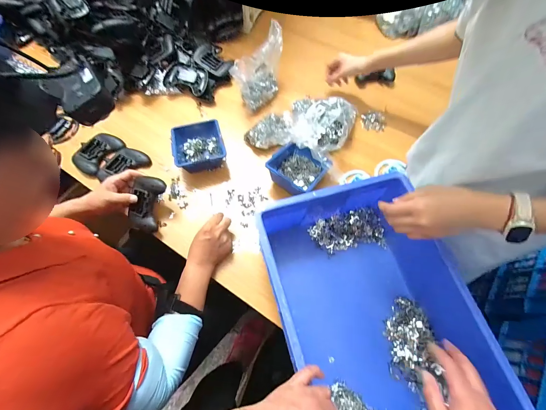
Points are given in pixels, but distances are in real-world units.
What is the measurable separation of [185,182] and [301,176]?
0.969ft

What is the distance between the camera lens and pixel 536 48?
264 millimetres

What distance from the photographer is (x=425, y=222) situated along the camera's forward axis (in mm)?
370

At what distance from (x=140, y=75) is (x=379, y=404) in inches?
39.40

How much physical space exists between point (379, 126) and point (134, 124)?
0.707m

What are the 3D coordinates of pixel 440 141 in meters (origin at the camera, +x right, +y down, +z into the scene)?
(0.288, -0.109, 0.437)

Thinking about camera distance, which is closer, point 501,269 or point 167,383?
point 167,383

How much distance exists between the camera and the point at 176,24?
83.0cm

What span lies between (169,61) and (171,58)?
1.5cm

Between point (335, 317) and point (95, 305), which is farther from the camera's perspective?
point (335, 317)

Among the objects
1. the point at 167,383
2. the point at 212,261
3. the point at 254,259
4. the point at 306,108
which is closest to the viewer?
the point at 167,383

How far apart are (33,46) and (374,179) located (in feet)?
4.036

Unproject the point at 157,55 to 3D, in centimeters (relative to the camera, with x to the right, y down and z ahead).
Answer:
(-35.6, -46.3, 78.8)

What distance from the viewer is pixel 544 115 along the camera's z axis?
0.875ft

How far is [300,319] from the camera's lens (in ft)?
1.747

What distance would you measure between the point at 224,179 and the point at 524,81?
22.11 inches

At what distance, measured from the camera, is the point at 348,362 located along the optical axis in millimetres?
510

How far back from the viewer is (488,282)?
0.757 metres

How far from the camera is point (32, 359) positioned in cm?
25.2

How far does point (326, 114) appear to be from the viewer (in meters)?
0.669

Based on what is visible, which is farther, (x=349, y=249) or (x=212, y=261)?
(x=349, y=249)

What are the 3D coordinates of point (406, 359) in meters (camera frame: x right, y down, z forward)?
(0.259, 0.300, 0.496)

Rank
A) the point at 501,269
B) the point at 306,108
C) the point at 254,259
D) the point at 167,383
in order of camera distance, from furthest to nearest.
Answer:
the point at 501,269 > the point at 306,108 > the point at 254,259 > the point at 167,383
